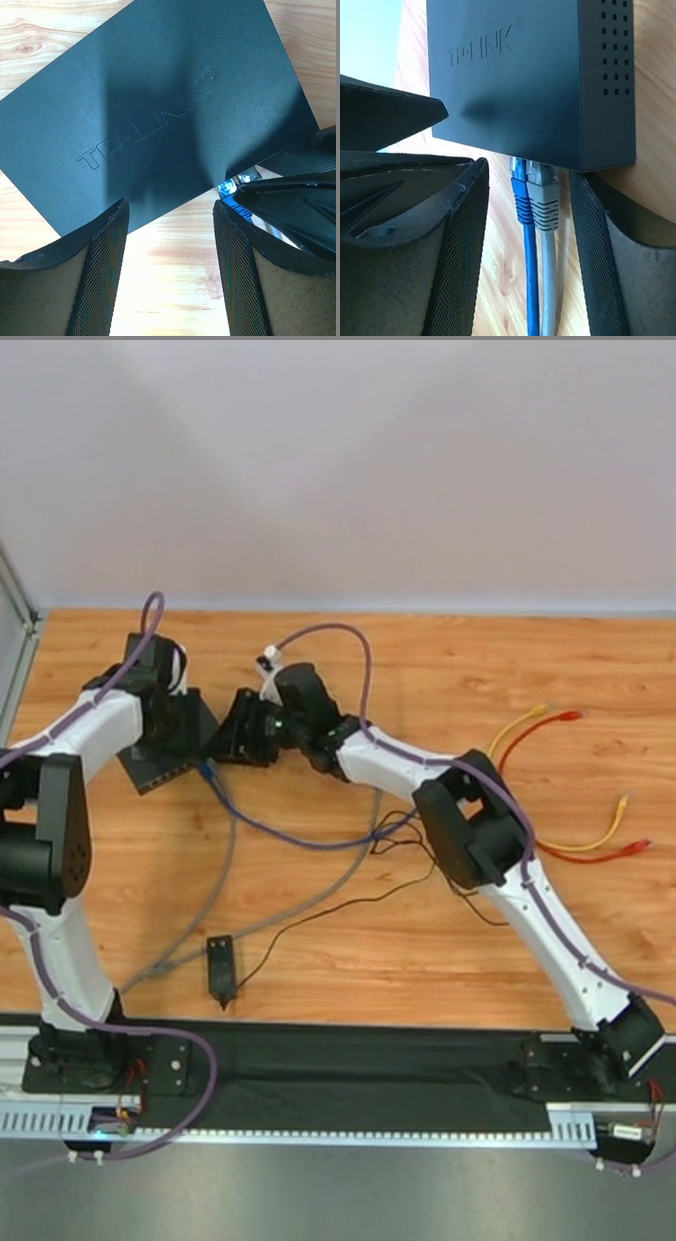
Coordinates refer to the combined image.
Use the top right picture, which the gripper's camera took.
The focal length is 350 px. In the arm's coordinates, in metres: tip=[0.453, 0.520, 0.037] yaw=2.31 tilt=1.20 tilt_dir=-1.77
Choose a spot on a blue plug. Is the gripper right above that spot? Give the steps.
Blue plug: pixel (522, 192)
Spot straight below the gripper: (530, 166)
Error right in the picture ≈ -0.011 m
Error up in the picture ≈ -0.013 m
Picture right, in the arm's axes = (cos(yaw), sin(yaw)) = (cos(2.31), sin(2.31)) = (-0.674, 0.739)
Picture up, in the arm's axes = (-sin(yaw), cos(yaw)) = (-0.739, -0.674)
Move = error right × picture right + error up × picture up = -0.011 × (-0.674, 0.739) + (-0.013) × (-0.739, -0.674) = (0.017, 0.001) m
Goal = tip + move = (0.453, 0.520) + (0.017, 0.001) = (0.470, 0.521) m
Length of the move = √(0.017² + 0.001²) = 0.017 m
Lined up (within 0.02 m)? 0.017 < 0.02, so yes
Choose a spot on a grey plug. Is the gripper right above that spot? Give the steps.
Grey plug: pixel (546, 196)
Spot straight below the gripper: (530, 166)
Error right in the picture ≈ 0.005 m
Error up in the picture ≈ -0.013 m
Picture right, in the arm's axes = (cos(yaw), sin(yaw)) = (cos(2.31), sin(2.31)) = (-0.674, 0.739)
Picture up, in the arm's axes = (-sin(yaw), cos(yaw)) = (-0.739, -0.674)
Move = error right × picture right + error up × picture up = 0.005 × (-0.674, 0.739) + (-0.013) × (-0.739, -0.674) = (0.006, 0.012) m
Goal = tip + move = (0.453, 0.520) + (0.006, 0.012) = (0.459, 0.532) m
Length of the move = √(0.006² + 0.012²) = 0.013 m
Lined up (within 0.02 m)? 0.013 < 0.02, so yes
